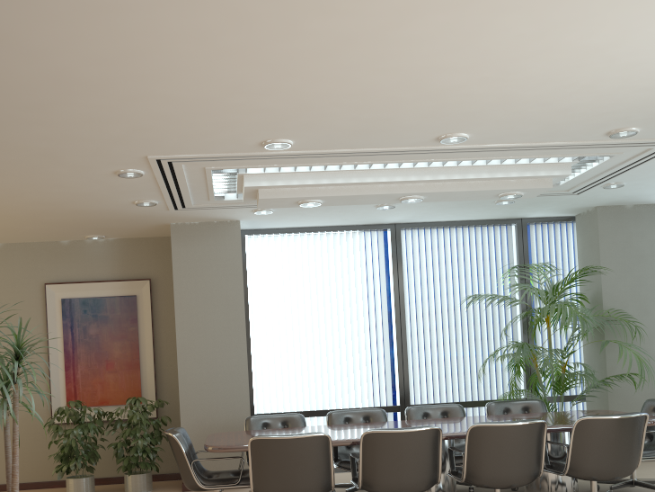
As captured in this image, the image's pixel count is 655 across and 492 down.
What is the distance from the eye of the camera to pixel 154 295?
9.81 metres

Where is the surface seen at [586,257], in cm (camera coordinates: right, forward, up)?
(318, 995, -16)

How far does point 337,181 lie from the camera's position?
7060mm

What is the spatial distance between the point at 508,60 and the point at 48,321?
22.5ft

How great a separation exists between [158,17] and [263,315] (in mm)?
6283

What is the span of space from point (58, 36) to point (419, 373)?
700 cm

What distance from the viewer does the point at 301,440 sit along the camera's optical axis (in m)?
5.91

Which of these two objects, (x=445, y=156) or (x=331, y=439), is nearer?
(x=331, y=439)

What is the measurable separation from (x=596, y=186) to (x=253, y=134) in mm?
4208

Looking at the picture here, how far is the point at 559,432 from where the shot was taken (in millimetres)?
6639

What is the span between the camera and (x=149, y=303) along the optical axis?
9728 mm

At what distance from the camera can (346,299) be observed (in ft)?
32.6

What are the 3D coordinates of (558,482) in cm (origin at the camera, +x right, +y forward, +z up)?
(210, 707, -214)

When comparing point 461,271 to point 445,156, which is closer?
point 445,156

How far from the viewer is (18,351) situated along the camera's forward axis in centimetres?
501

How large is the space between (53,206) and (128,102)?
10.6 ft

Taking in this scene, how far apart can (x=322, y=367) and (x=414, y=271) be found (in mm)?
1682

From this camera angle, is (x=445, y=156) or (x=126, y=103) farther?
(x=445, y=156)

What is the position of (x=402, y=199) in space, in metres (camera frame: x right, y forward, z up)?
(0.68, 7.44, 0.42)

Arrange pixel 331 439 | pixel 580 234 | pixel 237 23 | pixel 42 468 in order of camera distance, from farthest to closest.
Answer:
1. pixel 580 234
2. pixel 42 468
3. pixel 331 439
4. pixel 237 23

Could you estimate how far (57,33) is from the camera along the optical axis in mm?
3883

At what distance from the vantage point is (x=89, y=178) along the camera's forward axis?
6727 millimetres

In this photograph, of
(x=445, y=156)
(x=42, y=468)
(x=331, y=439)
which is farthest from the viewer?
(x=42, y=468)
